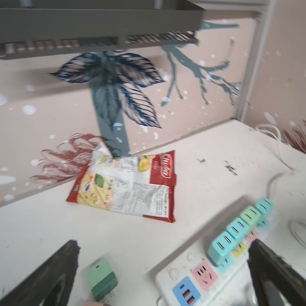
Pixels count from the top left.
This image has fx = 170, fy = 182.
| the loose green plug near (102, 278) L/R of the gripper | Left. |
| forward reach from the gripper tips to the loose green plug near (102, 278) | 11.2 cm. |
